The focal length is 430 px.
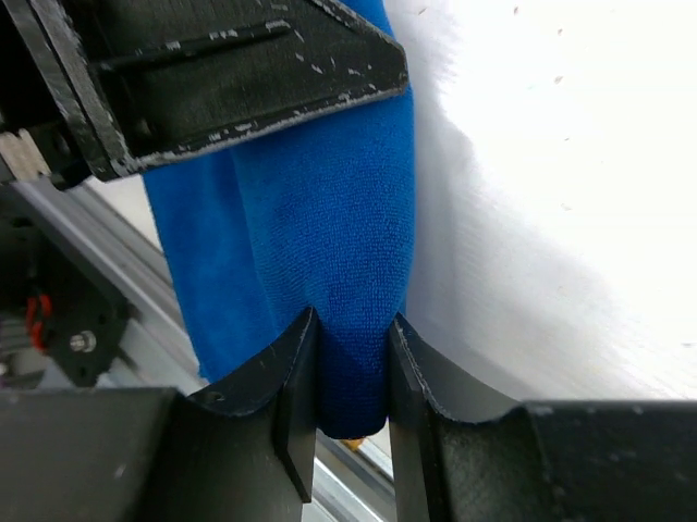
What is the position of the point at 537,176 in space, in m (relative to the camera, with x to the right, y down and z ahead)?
(0.065, -0.033, 0.153)

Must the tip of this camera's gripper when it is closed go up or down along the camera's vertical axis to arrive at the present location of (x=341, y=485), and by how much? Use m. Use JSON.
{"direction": "down", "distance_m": 0.083}

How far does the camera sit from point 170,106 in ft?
0.354

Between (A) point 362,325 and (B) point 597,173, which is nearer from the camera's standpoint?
(A) point 362,325

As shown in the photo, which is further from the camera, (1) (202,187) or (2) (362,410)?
(1) (202,187)

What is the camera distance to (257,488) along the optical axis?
62 mm

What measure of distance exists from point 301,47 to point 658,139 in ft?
0.379

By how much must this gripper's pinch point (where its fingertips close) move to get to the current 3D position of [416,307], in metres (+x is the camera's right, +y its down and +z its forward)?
(0.026, -0.002, 0.027)

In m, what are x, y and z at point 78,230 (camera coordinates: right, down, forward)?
(-0.180, -0.025, 0.274)

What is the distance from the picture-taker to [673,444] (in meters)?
0.031

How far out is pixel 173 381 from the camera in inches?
9.53

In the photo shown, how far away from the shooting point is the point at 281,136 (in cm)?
13.6

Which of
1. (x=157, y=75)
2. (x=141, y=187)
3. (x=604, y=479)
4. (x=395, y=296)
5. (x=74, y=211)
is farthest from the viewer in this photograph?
(x=74, y=211)

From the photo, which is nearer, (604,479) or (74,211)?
(604,479)

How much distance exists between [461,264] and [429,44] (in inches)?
3.46

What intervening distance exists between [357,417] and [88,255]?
9.12 inches

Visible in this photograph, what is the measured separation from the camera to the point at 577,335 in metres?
0.150

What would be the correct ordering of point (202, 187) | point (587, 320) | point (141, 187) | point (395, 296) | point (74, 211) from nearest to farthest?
point (395, 296), point (587, 320), point (202, 187), point (141, 187), point (74, 211)

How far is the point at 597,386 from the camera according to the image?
0.148 metres

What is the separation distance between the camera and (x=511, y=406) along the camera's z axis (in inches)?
2.80

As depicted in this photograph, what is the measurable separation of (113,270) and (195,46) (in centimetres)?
19.9

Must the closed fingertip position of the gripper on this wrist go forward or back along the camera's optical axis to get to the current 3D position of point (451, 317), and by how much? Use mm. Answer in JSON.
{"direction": "forward", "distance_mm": 21}

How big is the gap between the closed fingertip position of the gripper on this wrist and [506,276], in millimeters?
60

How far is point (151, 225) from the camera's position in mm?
245

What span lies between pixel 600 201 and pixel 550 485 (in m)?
0.139

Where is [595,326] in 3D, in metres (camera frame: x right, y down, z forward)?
(0.082, 0.020, 0.147)
